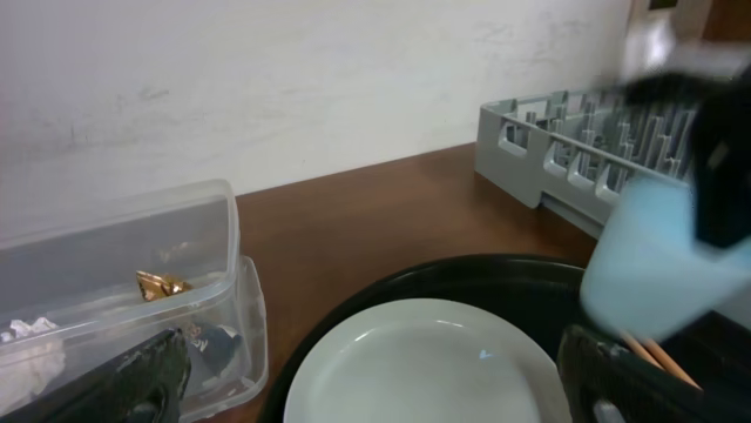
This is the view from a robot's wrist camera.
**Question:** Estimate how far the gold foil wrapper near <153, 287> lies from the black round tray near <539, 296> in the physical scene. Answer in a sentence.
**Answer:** I get 371 mm.

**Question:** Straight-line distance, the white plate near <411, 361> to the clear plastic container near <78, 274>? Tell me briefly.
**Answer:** Straight line: 349 mm.

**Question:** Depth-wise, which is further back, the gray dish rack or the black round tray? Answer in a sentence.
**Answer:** It would be the gray dish rack.

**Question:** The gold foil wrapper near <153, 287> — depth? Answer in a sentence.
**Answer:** It's roughly 372 mm from the lens.

